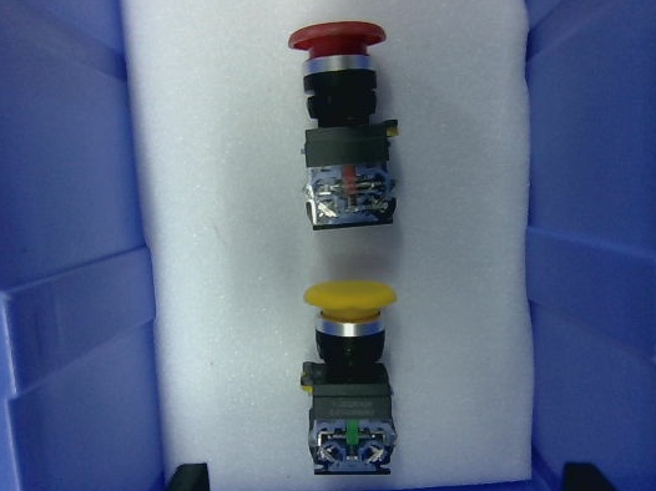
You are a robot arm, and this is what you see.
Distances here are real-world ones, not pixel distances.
distance from the spot at column 429, row 471 to the spot at column 59, row 67 is roughly 225 mm
The distance between the lens and the spot at column 92, row 182 is 219 mm.
From where the picture was taken, the spot at column 429, row 471 is about 265 mm away.
